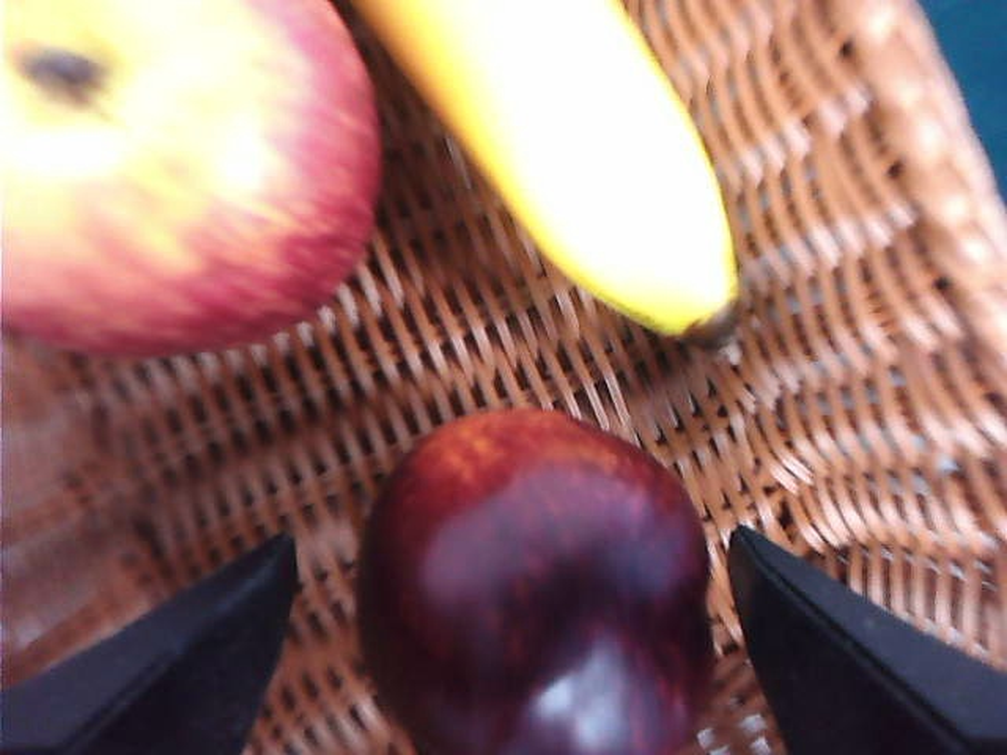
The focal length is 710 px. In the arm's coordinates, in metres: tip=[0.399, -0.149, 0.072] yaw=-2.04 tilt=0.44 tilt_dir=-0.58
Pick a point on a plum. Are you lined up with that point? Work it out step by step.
Plum: pixel (535, 582)
Where the gripper would land: (521, 550)
Gap right in the image ~ 0.002 m
Gap up in the image ~ -0.001 m
Image right, in the arm's axes = (cos(yaw), sin(yaw)) = (cos(-2.04), sin(-2.04)) = (-0.452, -0.892)
Image up, in the arm's axes = (-sin(yaw), cos(yaw)) = (0.892, -0.452)
Move = gap right * image right + gap up * image up = 0.002 * (-0.452, -0.892) + (-0.001) * (0.892, -0.452) = (-0.002, -0.001) m
New position = tip + move = (0.399, -0.149) + (-0.002, -0.001) = (0.397, -0.150) m
Distance to move = sqrt((-0.002)**2 + (-0.001)**2) = 0.002 m
Lined up (within 0.02 m)? 0.002 < 0.02, so yes
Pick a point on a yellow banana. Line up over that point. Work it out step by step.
Yellow banana: pixel (568, 158)
Where the gripper would land: (521, 550)
Gap right in the image ~ 0.008 m
Gap up in the image ~ 0.066 m
Image right, in the arm's axes = (cos(yaw), sin(yaw)) = (cos(-2.04), sin(-2.04)) = (-0.452, -0.892)
Image up, in the arm's axes = (-sin(yaw), cos(yaw)) = (0.892, -0.452)
Move = gap right * image right + gap up * image up = 0.008 * (-0.452, -0.892) + 0.066 * (0.892, -0.452) = (0.055, -0.037) m
New position = tip + move = (0.399, -0.149) + (0.055, -0.037) = (0.454, -0.186) m
Distance to move = sqrt(0.055**2 + (-0.037)**2) = 0.066 m
Lined up to begin with (within 0.02 m)? 0.066 >= 0.02, so no
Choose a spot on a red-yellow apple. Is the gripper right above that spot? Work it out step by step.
Red-yellow apple: pixel (173, 175)
Where the gripper would land: (521, 550)
Gap right in the image ~ -0.046 m
Gap up in the image ~ 0.053 m
Image right, in the arm's axes = (cos(yaw), sin(yaw)) = (cos(-2.04), sin(-2.04)) = (-0.452, -0.892)
Image up, in the arm's axes = (-sin(yaw), cos(yaw)) = (0.892, -0.452)
Move = gap right * image right + gap up * image up = -0.046 * (-0.452, -0.892) + 0.053 * (0.892, -0.452) = (0.068, 0.017) m
New position = tip + move = (0.399, -0.149) + (0.068, 0.017) = (0.467, -0.132) m
Distance to move = sqrt(0.068**2 + 0.017**2) = 0.070 m
Lined up (within 0.02 m)? 0.070 >= 0.02, so no
